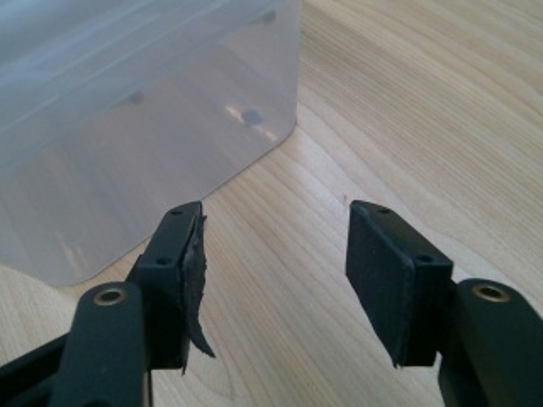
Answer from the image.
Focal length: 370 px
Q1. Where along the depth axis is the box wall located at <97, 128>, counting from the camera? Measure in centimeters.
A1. About 12.6 cm.

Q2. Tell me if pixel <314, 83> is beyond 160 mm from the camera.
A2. Yes

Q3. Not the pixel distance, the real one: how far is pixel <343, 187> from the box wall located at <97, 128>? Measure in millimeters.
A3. Straight line: 125 mm.

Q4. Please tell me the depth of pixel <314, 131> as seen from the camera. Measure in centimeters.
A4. 21.8 cm or so.

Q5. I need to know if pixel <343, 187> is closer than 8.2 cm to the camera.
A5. No

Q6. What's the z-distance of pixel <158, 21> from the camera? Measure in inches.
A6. Depth: 4.7 in.

